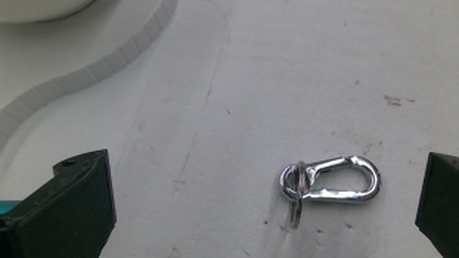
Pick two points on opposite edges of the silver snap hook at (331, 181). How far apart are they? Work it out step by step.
True size ≈ 4.6 cm
Endpoints: (288, 198), (373, 165)
Size in pixels = √((373 − 288)² + (198 − 165)²) = 91 px
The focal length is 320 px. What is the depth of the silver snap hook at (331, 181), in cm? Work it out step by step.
Distance from the camera = focal length × true size ÷ size in pixels = 320 × 4.6 ÷ 91 = 16.2 cm
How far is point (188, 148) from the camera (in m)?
0.170
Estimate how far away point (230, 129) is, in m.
0.173
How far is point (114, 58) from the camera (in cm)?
18.7
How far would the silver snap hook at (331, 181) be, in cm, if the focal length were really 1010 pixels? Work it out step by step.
Distance from the camera = focal length × true size ÷ size in pixels = 1010 × 4.6 ÷ 91 = 51.1 cm
